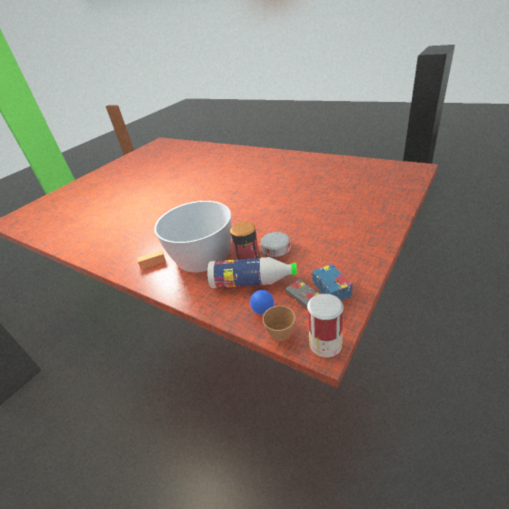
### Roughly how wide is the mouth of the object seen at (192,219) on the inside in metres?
0.207 metres

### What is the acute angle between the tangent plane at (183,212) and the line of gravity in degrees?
6°

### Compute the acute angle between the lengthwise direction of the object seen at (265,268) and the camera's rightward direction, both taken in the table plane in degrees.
3°

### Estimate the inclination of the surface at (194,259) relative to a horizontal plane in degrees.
76°

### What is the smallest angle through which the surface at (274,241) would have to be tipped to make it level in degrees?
0°

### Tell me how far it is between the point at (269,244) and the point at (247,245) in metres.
0.099 metres

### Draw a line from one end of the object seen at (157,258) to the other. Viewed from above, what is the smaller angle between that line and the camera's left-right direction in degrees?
20°

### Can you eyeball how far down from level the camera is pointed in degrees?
37°

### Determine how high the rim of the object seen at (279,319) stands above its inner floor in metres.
0.045 metres

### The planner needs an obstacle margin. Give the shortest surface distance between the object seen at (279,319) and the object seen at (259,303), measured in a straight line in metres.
0.020 metres

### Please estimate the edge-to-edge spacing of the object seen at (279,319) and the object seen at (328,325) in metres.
0.033 metres

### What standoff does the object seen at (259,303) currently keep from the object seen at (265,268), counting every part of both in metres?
0.041 metres

